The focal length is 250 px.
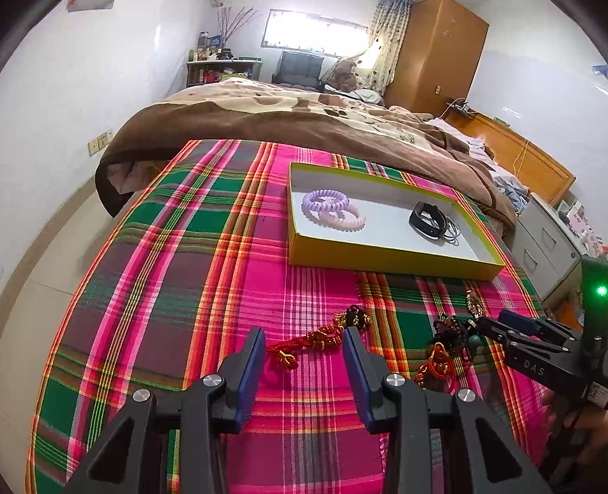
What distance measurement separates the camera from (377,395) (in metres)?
0.068

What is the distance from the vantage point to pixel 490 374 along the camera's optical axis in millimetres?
157

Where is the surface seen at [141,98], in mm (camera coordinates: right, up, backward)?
(-1240, 1183, -1311)

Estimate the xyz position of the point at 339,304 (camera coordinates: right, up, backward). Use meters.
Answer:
(0.029, -0.046, -0.191)

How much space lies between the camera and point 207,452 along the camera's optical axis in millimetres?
42

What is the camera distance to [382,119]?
107.8 cm

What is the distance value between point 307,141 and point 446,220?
1.729 feet

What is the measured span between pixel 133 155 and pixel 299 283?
74.4cm

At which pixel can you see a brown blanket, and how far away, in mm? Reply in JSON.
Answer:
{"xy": [309, 123], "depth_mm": 779}

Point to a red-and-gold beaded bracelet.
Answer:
(321,338)

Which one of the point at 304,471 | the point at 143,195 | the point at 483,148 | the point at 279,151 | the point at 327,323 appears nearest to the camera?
the point at 304,471

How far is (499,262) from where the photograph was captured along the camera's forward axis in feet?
0.823

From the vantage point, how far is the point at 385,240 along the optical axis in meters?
0.264

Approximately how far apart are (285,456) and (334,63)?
9.994 ft

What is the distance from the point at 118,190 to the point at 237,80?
3.978 ft

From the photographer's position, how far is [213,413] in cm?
6.0

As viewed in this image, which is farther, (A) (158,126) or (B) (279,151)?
(A) (158,126)

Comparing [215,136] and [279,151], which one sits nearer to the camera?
[279,151]

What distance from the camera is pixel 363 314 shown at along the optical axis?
0.177 metres
